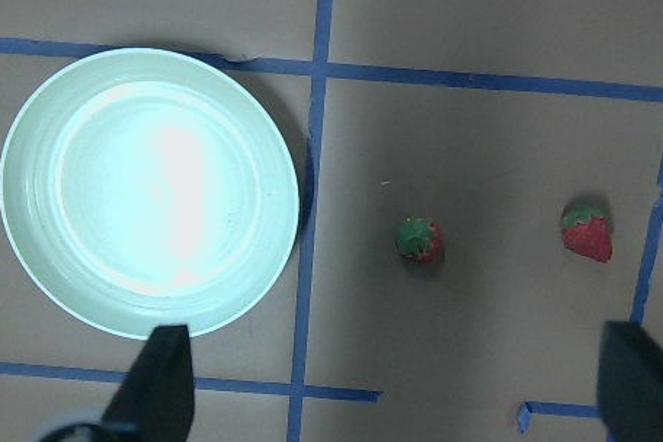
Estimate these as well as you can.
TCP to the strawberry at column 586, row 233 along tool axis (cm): 28
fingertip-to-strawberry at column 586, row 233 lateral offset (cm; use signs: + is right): +14
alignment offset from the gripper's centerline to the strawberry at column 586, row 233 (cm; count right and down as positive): [+14, +5]
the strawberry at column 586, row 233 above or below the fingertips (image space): above
